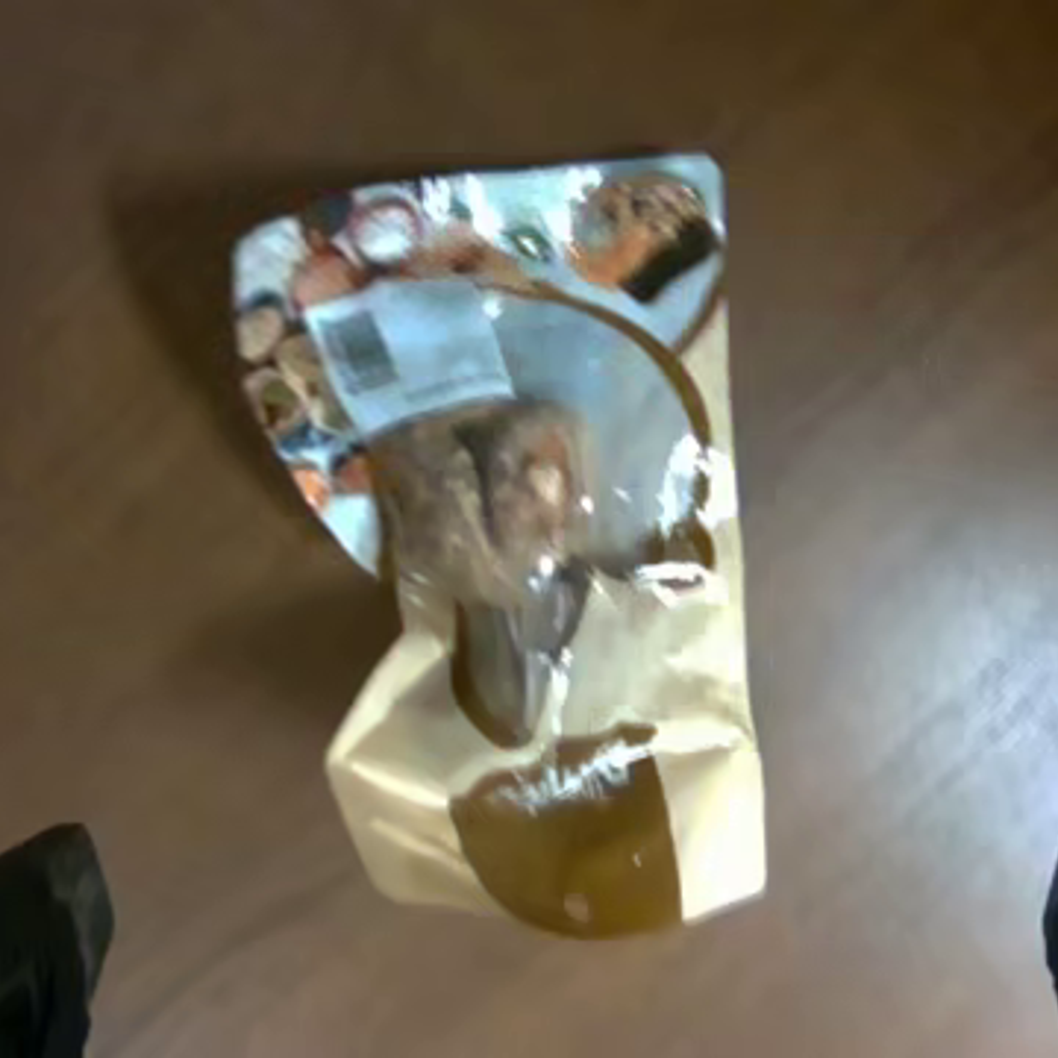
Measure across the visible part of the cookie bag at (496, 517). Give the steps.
Actual span: about 21.0 cm
Endpoints: (474, 175), (523, 920)
Apparent span = sqrt((523 - 474)^2 + (920 - 175)^2) = 747 px
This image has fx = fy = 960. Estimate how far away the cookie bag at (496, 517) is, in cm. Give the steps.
Distance from the camera = focal length * actual span / apparent span = 960 * 21.0 / 747 = 27.0 cm
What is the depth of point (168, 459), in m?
0.29
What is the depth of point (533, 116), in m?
0.29
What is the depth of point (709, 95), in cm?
29.4
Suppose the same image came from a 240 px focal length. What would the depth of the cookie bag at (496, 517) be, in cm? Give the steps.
Distance from the camera = focal length * actual span / apparent span = 240 * 21.0 / 747 = 6.7 cm
